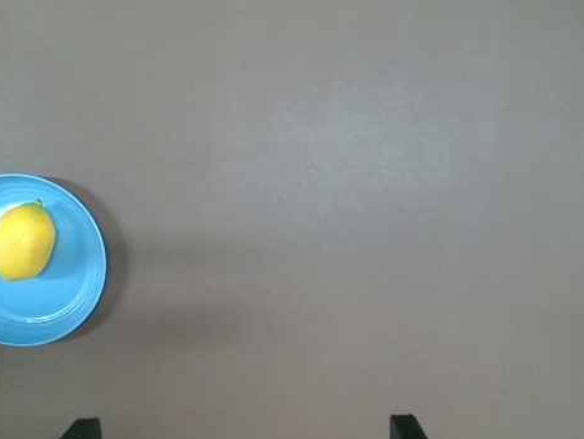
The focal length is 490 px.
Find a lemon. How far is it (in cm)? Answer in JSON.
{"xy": [22, 237], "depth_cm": 51.5}
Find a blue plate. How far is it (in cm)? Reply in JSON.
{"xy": [33, 311], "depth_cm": 57.4}
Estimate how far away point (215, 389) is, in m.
0.602
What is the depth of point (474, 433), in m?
0.616
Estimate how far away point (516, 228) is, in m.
0.590
